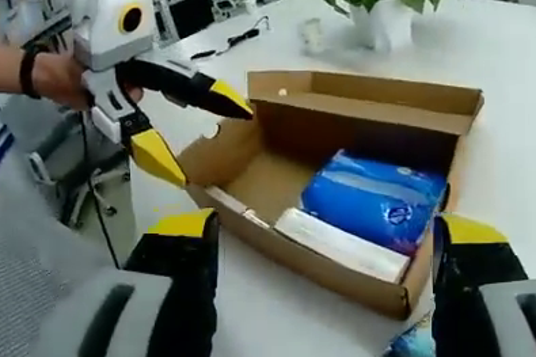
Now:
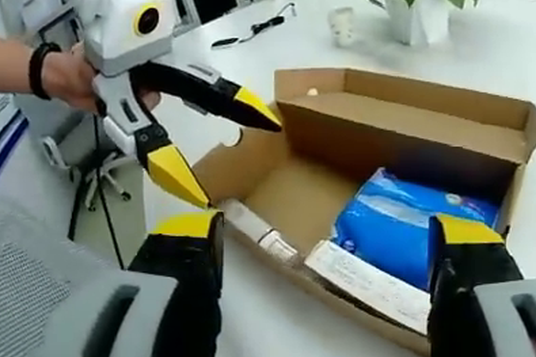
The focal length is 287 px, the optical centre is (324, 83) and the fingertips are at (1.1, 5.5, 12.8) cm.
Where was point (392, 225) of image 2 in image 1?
[351, 193]
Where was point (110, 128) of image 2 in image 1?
[98, 117]
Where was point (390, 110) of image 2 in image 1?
[351, 103]
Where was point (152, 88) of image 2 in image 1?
[136, 85]
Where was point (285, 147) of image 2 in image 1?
[259, 141]
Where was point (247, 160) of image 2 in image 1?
[225, 152]
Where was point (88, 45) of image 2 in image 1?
[77, 42]
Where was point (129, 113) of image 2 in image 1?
[115, 102]
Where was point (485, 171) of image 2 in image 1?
[431, 146]
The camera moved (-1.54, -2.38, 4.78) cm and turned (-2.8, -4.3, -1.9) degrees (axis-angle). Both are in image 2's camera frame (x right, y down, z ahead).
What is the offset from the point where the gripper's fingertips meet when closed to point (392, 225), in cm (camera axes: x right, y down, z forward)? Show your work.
Same point in image 1: (351, 193)
Lens distortion: too large to triangulate
Depth ≈ 20.5 cm
Right of the camera ≈ 5.4 cm
Down from the camera ≈ 11.3 cm
From the fingertips = (right, down, depth) - fingertips = (5.4, 11.3, 20.5) - (1.1, 5.5, 12.8) = (4.3, 5.8, 7.7) cm
Is that point where the fingertips would close? no
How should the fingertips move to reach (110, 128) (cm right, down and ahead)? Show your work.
Same point in image 1: (98, 117)
Lens distortion: too large to triangulate
Depth ≈ 16.0 cm
Right of the camera ≈ -15.1 cm
Down from the camera ≈ 3.1 cm
From the fingertips = (right, down, depth) - fingertips = (-15.1, 3.1, 16.0) - (1.1, 5.5, 12.8) = (-16.2, -2.4, 3.2) cm
Is that point where the fingertips would close? no
